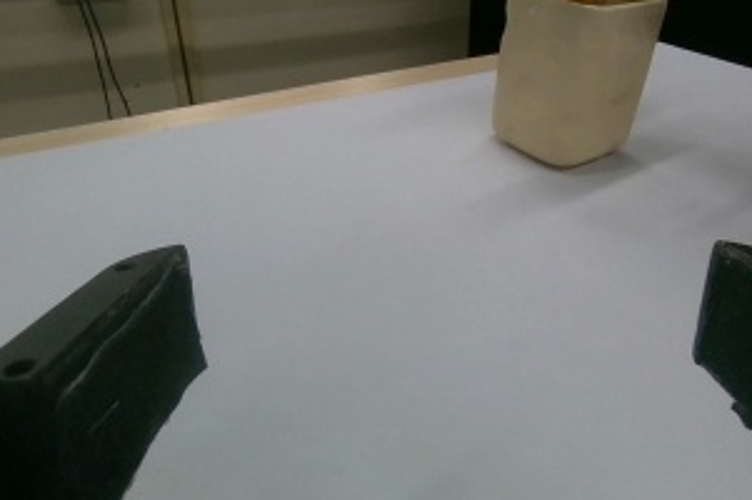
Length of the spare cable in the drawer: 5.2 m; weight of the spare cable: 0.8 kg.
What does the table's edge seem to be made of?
Light-coloured wood
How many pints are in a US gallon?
There are 8 US pints in a US gallon.
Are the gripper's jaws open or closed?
The gripper's jaws are open.
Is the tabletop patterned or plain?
Plain, with no pattern
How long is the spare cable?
The spare cable is 5.2 m long.
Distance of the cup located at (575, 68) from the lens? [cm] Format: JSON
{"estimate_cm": 33.2}
